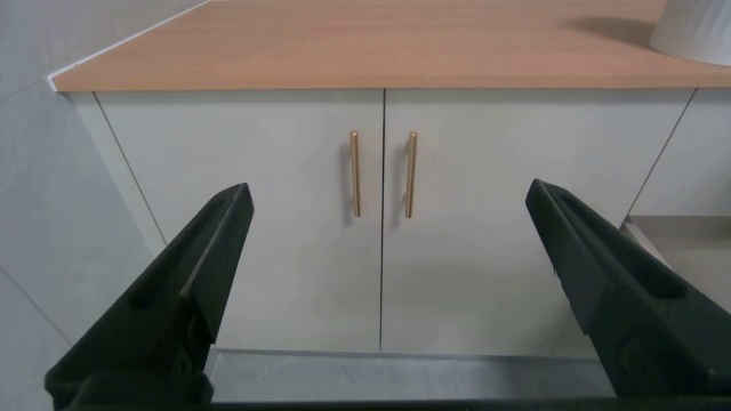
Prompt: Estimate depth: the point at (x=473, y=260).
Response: Roughly 629mm.

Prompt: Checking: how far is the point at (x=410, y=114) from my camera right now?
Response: Roughly 459mm.

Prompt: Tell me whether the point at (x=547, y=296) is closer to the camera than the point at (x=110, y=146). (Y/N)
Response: N.

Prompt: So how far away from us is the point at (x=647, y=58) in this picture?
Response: Roughly 455mm.

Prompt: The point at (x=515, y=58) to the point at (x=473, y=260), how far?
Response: Roughly 319mm.

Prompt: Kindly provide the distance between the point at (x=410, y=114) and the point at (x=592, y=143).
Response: Roughly 238mm.

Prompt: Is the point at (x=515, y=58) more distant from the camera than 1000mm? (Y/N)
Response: N.

